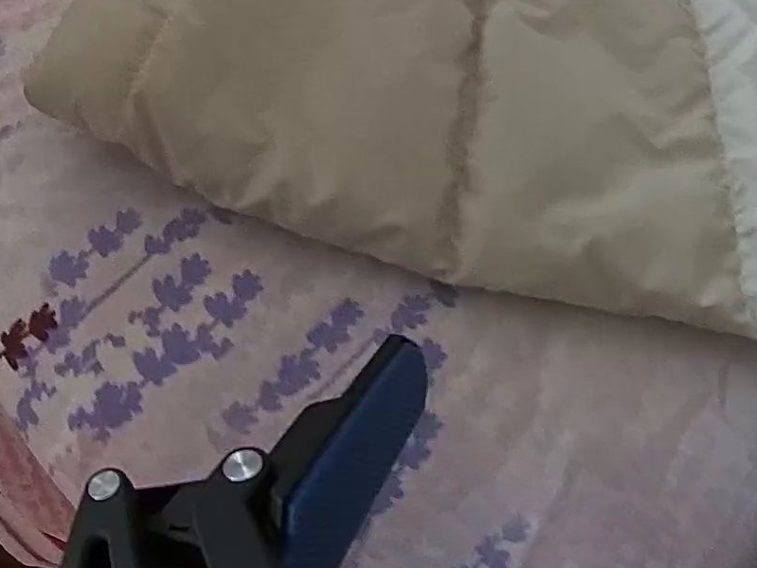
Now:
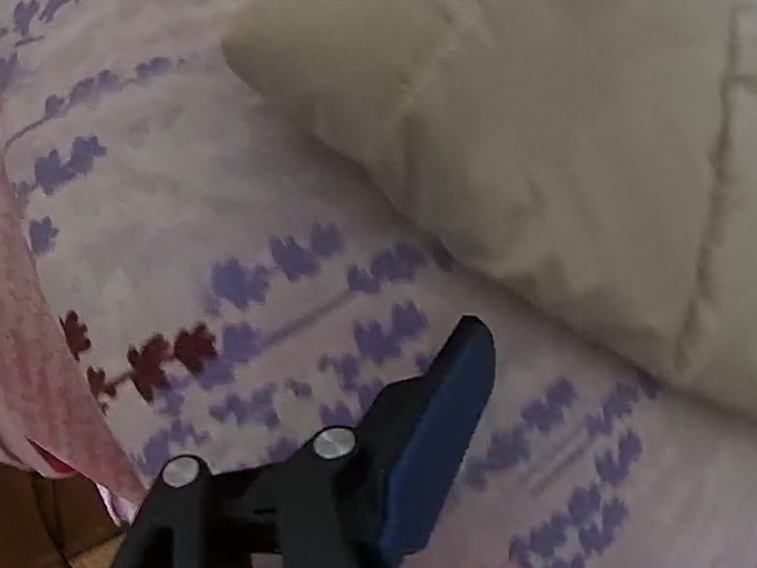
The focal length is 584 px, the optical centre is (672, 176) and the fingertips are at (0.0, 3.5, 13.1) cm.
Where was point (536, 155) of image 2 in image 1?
[261, 100]
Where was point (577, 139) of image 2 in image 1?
[296, 78]
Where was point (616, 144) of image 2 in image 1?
[338, 73]
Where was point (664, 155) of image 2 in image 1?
[394, 71]
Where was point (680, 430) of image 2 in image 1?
[491, 331]
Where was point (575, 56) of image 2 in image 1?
[285, 11]
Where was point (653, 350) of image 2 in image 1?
[410, 249]
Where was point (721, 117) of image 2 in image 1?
[471, 27]
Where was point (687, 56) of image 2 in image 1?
out of view
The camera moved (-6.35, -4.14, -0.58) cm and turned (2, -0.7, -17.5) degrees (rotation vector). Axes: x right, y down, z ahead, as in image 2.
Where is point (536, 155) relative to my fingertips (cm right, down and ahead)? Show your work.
In image 1: (261, 100)
Lens distortion: too large to triangulate
Depth ≈ 12.7 cm
Right of the camera = (x - centre x) * depth / focal length = (536 - 672) * 12.7 / 584 = -3.0 cm
Down from the camera = (y - centre y) * depth / focal length = (155 - 176) * 12.7 / 584 = -0.5 cm
From the fingertips = (right, down, depth) - fingertips = (-3.0, -0.5, 12.7) - (0.0, 3.5, 13.1) = (-3.0, -4.0, -0.4) cm
Between the fingers? no
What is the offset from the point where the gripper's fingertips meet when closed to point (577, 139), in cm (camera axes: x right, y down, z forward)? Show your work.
In image 1: (296, 78)
Lens distortion: too large to triangulate
Depth ≈ 13.8 cm
Right of the camera = (x - centre x) * depth / focal length = (577 - 672) * 13.8 / 584 = -2.2 cm
Down from the camera = (y - centre y) * depth / focal length = (139 - 176) * 13.8 / 584 = -0.9 cm
From the fingertips = (right, down, depth) - fingertips = (-2.2, -0.9, 13.8) - (0.0, 3.5, 13.1) = (-2.2, -4.4, 0.7) cm
Between the fingers? no
